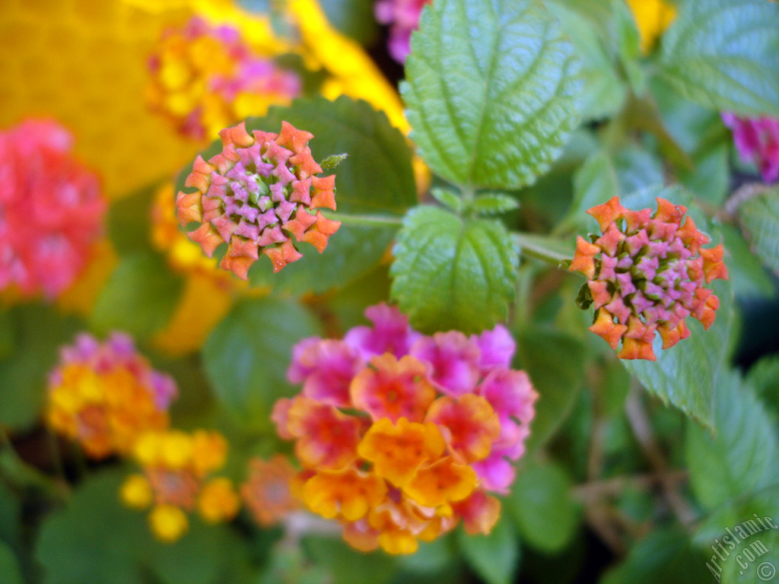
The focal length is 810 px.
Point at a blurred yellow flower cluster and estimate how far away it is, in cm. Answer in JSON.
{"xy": [181, 481], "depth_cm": 15.1}
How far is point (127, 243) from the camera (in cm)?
15.6
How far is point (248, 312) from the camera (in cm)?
14.7
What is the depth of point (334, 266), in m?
0.105
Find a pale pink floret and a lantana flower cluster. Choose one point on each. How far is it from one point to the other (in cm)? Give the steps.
Pale pink floret: at (383, 333), depth ≈ 10.1 cm
Lantana flower cluster: at (406, 428), depth ≈ 8.9 cm
Difference across the image ≈ 1.0 cm
Depth difference = 10.1 − 8.9 = 1.2 cm
Total distance = √(difference across the image² + depth difference²) = √(1.0² + 1.2²) = 1.6 cm
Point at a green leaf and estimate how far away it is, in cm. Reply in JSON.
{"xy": [354, 190], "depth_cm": 10.5}
